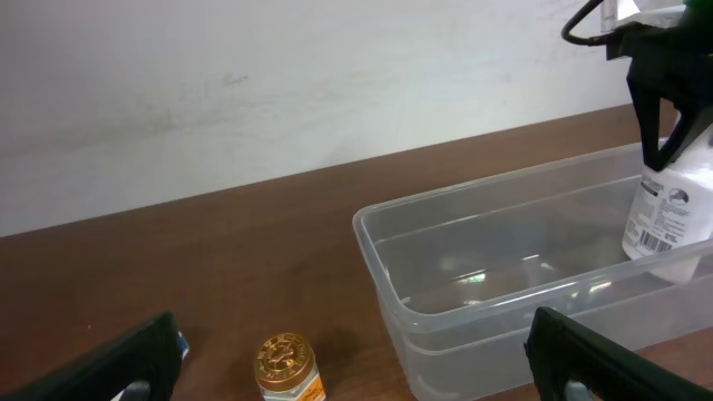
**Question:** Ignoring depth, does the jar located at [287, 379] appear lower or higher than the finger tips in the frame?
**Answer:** Lower

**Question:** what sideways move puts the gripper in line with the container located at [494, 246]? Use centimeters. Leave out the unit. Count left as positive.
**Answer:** -12.9

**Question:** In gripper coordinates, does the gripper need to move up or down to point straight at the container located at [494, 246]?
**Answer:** down

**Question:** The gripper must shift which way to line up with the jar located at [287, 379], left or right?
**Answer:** left

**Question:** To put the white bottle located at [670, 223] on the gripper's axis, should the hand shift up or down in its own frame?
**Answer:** down

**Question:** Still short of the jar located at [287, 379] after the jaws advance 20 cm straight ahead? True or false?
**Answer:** False

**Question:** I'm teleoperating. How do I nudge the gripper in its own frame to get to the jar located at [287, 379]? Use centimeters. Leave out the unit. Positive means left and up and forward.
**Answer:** [4.3, -12.8, 8.4]

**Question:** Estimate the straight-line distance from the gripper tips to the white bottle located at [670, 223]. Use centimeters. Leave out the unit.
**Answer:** 29.5

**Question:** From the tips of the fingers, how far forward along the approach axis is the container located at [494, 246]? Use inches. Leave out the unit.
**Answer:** 8.6

